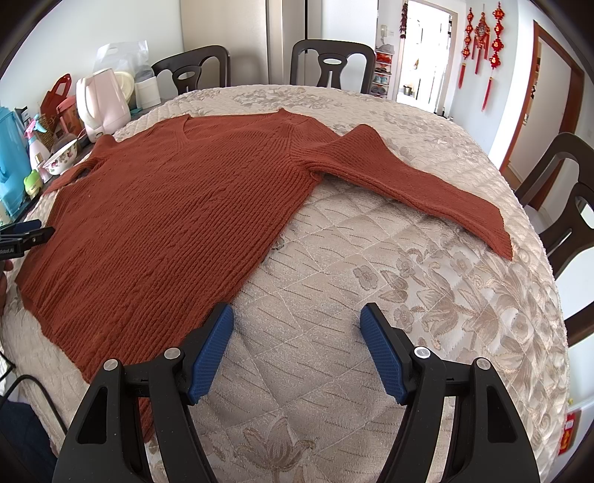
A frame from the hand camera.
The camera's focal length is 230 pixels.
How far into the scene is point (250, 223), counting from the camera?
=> About 158 millimeters from the camera.
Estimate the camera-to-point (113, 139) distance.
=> Somewhere near 284 millimeters.
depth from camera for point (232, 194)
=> I'd say 177 millimeters.
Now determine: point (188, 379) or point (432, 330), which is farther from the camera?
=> Point (432, 330) lies farther out.
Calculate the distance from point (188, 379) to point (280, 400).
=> I get 51 millimeters.
